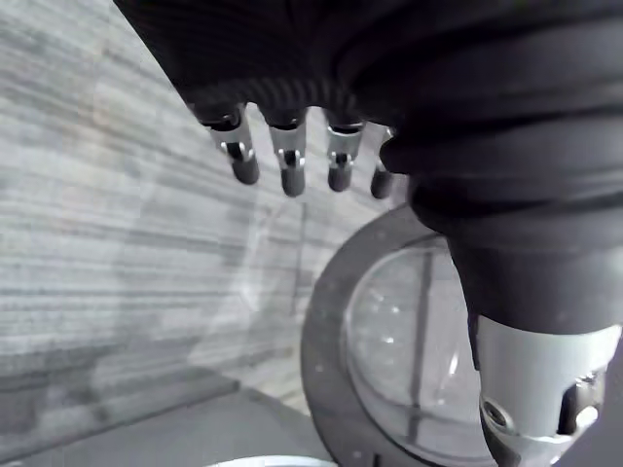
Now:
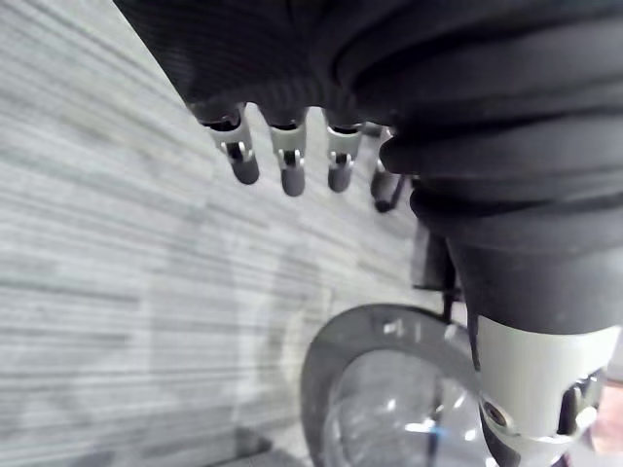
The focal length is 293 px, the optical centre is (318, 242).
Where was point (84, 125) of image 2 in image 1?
out of view
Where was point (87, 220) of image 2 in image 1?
out of view
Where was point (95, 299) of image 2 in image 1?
out of view
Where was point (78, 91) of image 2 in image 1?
out of view
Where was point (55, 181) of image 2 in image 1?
out of view
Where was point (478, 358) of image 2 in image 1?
on the gripper
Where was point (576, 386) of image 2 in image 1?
on the gripper
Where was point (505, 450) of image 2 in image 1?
on the gripper
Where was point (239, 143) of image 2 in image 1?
on the gripper
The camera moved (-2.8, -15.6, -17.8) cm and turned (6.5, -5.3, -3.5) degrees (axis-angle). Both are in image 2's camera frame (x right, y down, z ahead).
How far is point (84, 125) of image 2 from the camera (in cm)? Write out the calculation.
Same point in image 1: out of view, so can't triangulate
Estimated depth ≈ 51.0 cm
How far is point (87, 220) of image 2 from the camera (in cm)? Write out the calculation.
Same point in image 1: out of view, so can't triangulate
Estimated depth ≈ 51.3 cm
